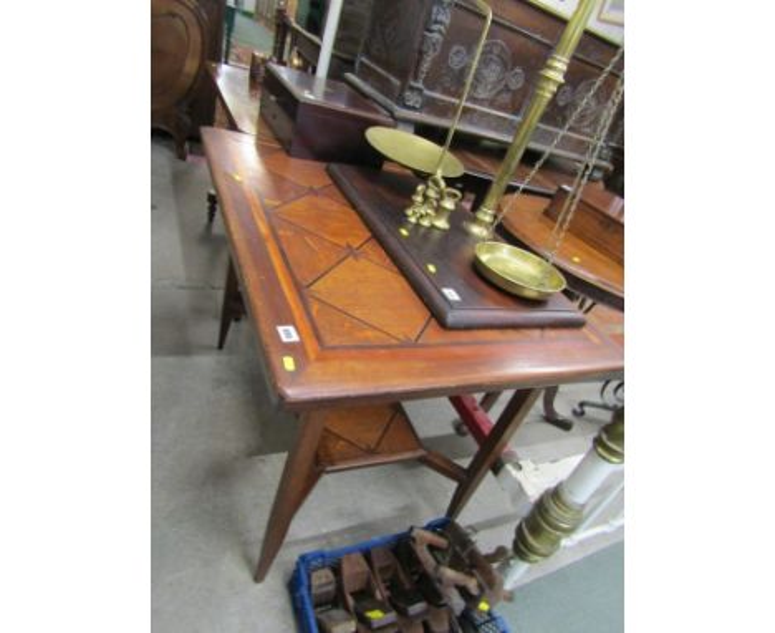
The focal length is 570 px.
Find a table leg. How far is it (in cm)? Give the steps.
Position in the image: (292, 488)
Edge pixels: (259, 582), (320, 411)
Apparent size = √((320 − 259)² + (582 − 411)²) = 182 px
Real size ≈ 50.0 cm
Depth = focal length × real size / apparent size = 570 × 50.0 / 182 = 156.6 cm
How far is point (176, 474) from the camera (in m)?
2.126
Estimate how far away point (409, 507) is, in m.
2.334
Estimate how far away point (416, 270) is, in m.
1.495
